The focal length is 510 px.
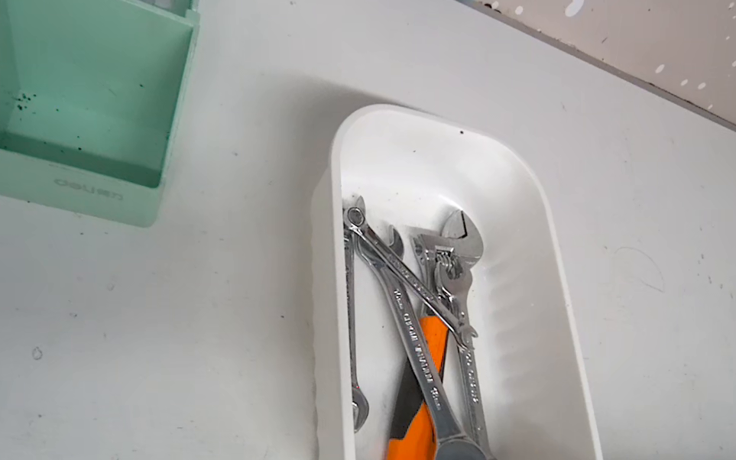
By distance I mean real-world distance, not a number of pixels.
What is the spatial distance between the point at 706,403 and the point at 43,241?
21.40 inches

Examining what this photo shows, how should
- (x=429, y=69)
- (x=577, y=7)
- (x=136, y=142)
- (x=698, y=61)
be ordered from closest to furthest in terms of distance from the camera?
1. (x=136, y=142)
2. (x=429, y=69)
3. (x=577, y=7)
4. (x=698, y=61)

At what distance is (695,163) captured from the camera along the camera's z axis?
63.3cm

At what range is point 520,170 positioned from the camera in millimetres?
368

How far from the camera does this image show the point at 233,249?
316 mm

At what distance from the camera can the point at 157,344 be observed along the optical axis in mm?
274

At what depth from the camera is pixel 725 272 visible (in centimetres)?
57.4

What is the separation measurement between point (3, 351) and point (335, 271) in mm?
165

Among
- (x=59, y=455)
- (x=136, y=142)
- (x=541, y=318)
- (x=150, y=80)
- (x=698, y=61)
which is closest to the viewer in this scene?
(x=59, y=455)

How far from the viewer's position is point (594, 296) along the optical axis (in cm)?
45.7

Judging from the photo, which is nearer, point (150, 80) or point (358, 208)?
point (150, 80)

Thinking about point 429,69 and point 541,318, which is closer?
point 541,318

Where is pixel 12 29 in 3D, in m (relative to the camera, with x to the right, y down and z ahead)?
(-0.175, -0.091, 0.256)

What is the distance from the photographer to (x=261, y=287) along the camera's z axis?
0.315 meters

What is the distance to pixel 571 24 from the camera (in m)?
0.623

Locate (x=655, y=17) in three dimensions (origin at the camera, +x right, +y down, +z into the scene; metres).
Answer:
(0.336, -0.231, 0.627)

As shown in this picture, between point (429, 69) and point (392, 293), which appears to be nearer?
point (392, 293)

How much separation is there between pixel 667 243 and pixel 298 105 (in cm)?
40.6

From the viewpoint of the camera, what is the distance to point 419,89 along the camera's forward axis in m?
0.453

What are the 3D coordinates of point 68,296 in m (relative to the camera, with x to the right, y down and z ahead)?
(-0.156, 0.033, 0.264)

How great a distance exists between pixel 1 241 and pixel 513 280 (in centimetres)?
31.3

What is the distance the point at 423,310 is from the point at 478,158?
109 millimetres

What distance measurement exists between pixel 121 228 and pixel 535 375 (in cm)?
27.0
